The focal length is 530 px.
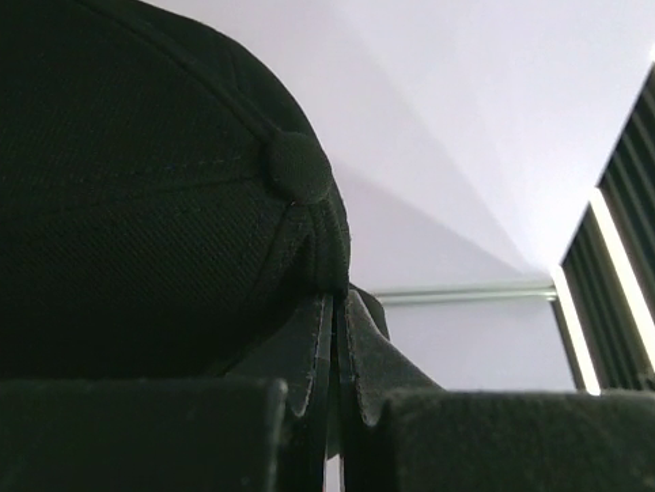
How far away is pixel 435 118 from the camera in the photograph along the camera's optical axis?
72.4 cm

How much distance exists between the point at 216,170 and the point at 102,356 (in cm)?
4.9

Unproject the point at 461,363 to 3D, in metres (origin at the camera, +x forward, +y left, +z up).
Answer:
(1.012, -0.255, -0.224)

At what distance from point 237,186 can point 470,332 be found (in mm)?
995

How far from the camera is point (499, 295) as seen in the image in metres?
1.080

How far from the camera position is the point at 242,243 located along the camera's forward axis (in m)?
0.120

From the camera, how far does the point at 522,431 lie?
0.108 feet

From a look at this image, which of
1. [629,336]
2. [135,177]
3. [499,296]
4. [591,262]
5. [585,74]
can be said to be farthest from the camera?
[591,262]

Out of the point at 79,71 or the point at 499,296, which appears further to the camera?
the point at 499,296

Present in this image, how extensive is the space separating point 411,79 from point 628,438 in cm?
67.9

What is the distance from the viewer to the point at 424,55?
63.8 cm

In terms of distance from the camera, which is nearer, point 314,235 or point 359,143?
point 314,235

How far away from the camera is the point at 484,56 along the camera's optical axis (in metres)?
0.640

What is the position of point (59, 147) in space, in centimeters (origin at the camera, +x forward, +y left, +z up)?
(11.0, 5.6, 2.1)

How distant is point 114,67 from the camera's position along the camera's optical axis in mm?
117

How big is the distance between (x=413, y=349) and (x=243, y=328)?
0.950 m

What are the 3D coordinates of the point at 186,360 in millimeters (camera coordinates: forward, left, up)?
(127, 33, -27)

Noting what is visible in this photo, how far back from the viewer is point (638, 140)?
106.63 inches

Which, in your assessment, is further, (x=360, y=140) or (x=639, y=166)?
(x=639, y=166)

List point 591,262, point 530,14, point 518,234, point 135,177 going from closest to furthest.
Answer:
point 135,177 → point 530,14 → point 518,234 → point 591,262

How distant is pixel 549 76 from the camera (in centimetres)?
66.6

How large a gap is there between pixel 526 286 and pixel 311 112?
61.9 cm

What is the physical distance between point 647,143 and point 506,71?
2.398 m
